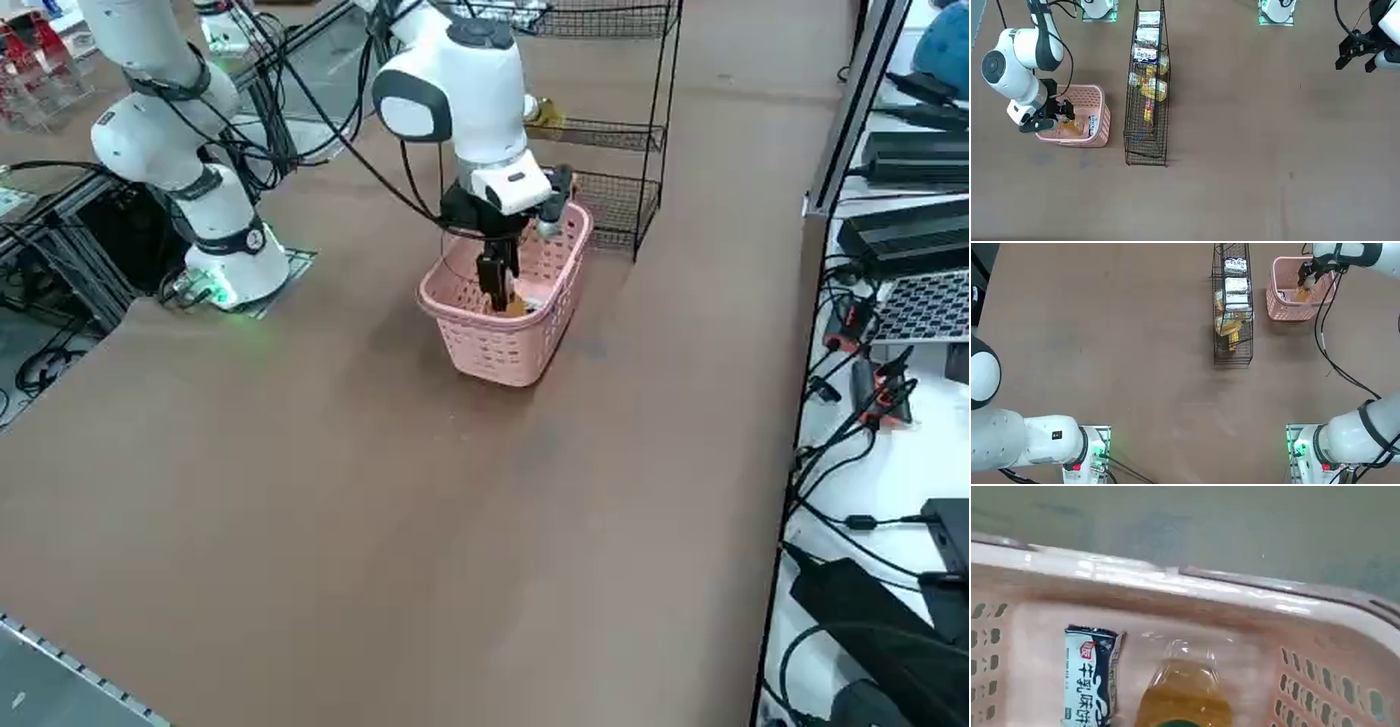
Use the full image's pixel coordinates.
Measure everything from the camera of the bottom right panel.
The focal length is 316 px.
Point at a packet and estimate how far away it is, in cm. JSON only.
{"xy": [1088, 691], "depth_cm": 26.2}
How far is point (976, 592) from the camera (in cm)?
21.3
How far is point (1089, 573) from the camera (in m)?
0.11
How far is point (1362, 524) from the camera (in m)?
0.27
